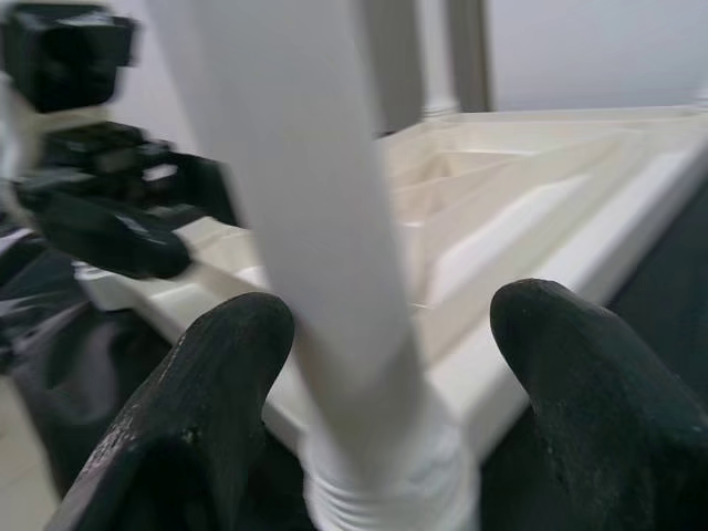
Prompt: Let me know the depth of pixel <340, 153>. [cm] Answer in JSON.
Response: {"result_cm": 8.6}

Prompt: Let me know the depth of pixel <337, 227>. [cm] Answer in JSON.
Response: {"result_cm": 9.1}

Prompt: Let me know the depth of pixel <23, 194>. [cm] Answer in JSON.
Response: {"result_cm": 18.3}

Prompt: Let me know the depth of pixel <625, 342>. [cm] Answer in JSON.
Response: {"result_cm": 6.8}

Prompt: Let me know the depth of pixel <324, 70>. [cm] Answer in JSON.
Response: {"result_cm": 8.1}

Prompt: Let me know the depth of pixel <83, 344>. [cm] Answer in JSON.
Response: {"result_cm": 35.0}

